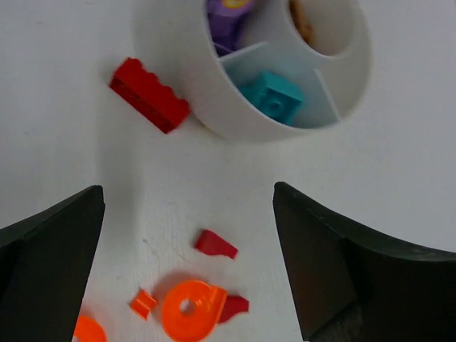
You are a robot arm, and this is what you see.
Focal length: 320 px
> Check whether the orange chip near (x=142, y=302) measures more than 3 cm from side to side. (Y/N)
N.
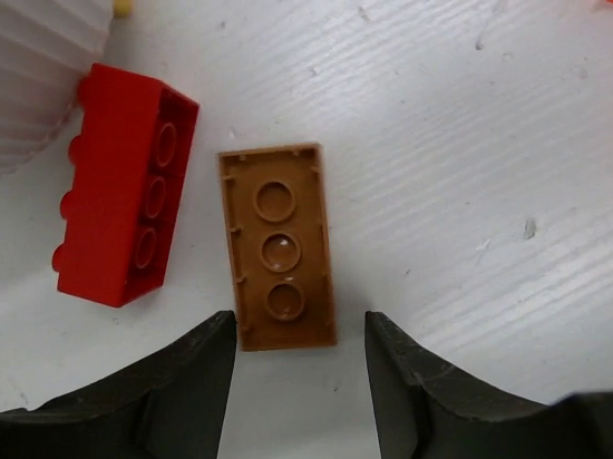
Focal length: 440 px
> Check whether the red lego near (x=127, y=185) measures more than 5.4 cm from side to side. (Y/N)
N.
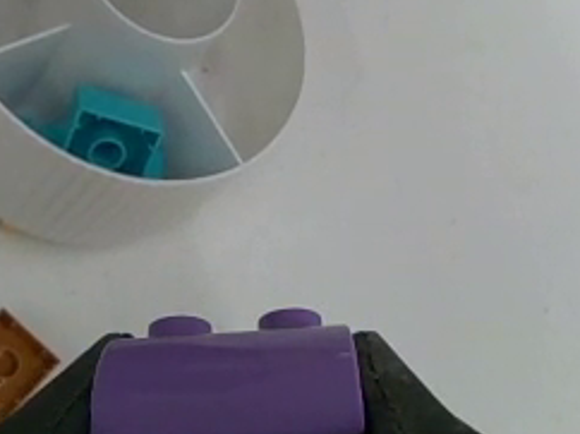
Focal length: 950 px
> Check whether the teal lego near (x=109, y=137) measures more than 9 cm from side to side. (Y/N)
N.
